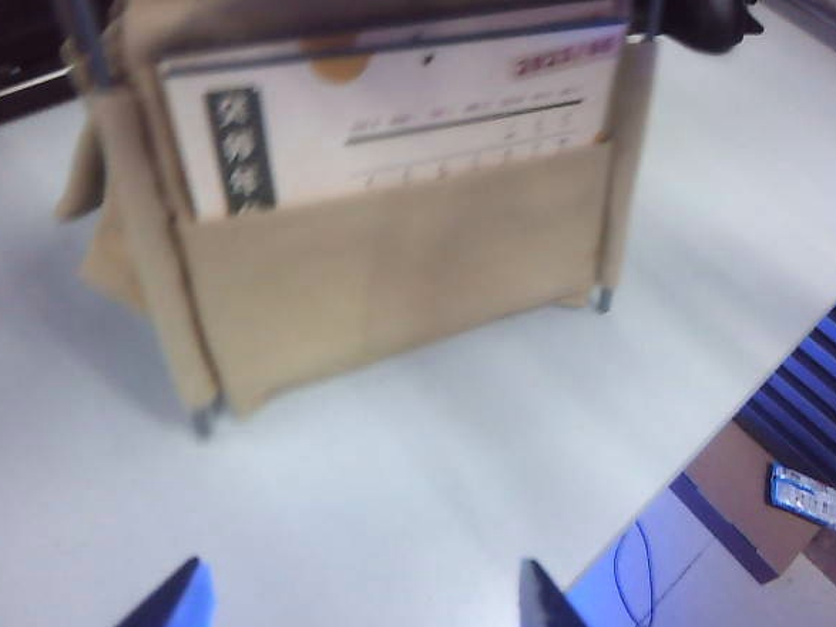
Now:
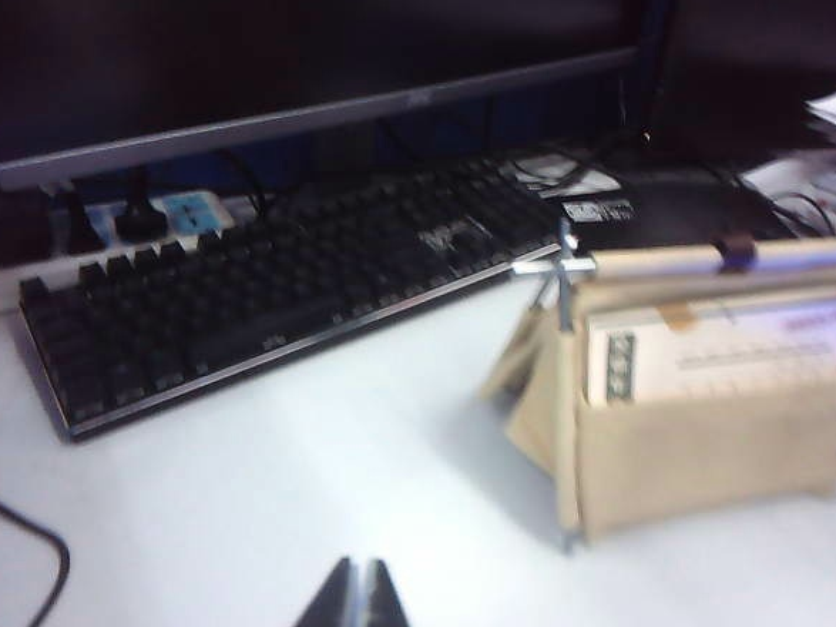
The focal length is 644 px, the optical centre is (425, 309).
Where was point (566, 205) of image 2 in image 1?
out of view
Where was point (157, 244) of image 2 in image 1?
out of view
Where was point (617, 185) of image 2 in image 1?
out of view
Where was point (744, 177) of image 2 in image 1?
out of view
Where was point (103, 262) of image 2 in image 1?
out of view
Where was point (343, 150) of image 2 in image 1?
out of view
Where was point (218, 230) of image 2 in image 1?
out of view
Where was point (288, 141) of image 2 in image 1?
out of view
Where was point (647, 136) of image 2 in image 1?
out of view
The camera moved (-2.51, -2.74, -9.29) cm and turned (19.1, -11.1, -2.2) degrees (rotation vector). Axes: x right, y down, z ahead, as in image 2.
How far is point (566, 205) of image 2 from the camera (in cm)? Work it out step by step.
Match in image 1: out of view, so can't triangulate
Depth by eye ≈ 69.6 cm
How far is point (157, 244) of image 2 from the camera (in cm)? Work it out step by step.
Match in image 1: out of view, so can't triangulate
Depth by eye ≈ 54.5 cm
